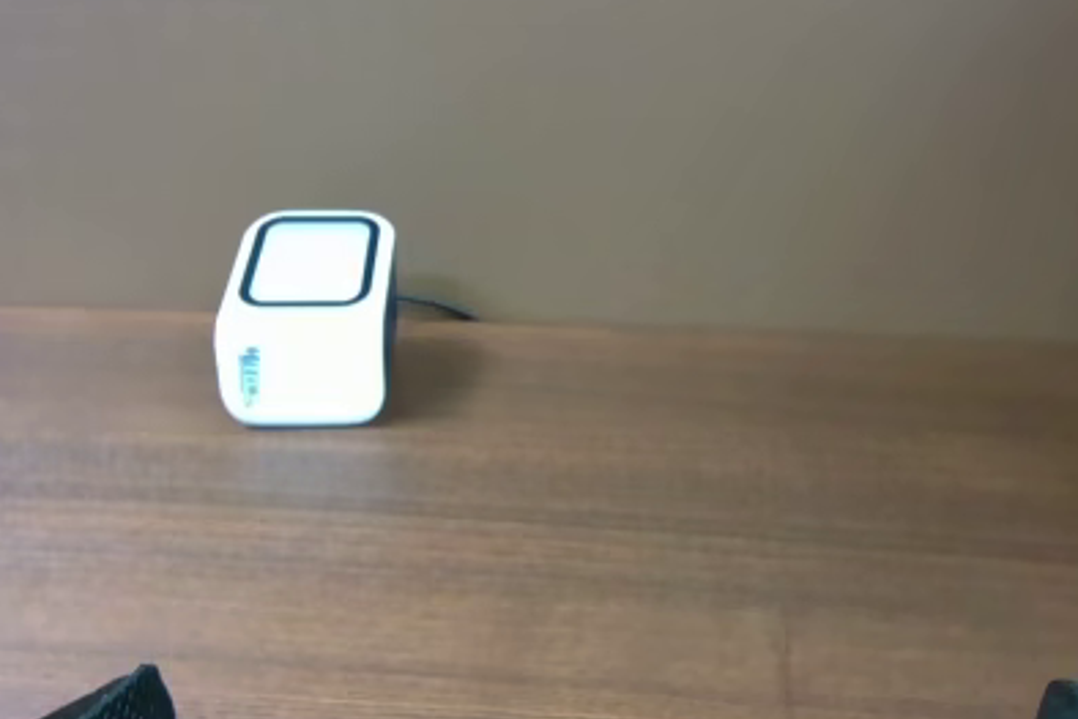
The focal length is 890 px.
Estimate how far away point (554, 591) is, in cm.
37.9
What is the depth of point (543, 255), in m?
0.615
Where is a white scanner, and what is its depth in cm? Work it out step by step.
Position in the image: (310, 304)
Endpoints: (217, 318), (395, 318)
Size in the image = 395 - 217 = 178 px
True size ≈ 9.4 cm
Depth = focal length · true size / size in the image = 890 · 9.4 / 178 = 47.0 cm
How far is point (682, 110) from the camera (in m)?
0.566
